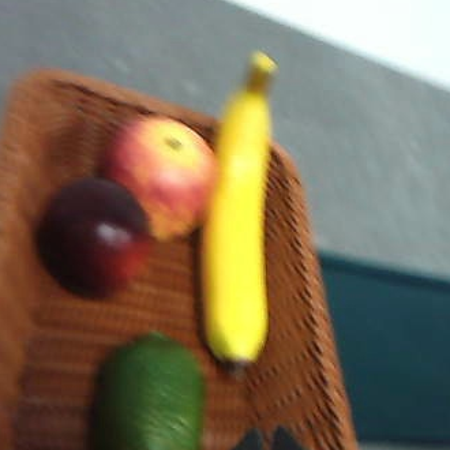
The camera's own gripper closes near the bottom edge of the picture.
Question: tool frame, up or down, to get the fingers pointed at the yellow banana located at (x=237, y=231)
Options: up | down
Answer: down

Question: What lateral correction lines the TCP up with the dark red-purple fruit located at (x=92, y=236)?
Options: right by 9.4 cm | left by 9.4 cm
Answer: left by 9.4 cm

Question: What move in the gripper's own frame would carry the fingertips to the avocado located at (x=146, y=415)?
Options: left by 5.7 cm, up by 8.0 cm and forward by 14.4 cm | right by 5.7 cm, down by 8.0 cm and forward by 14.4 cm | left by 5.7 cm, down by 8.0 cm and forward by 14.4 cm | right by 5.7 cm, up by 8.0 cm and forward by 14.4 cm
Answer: left by 5.7 cm, down by 8.0 cm and forward by 14.4 cm

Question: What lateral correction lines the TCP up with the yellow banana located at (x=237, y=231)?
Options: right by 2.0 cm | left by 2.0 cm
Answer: left by 2.0 cm

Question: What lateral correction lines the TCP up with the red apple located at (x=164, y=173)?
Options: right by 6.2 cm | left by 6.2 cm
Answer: left by 6.2 cm

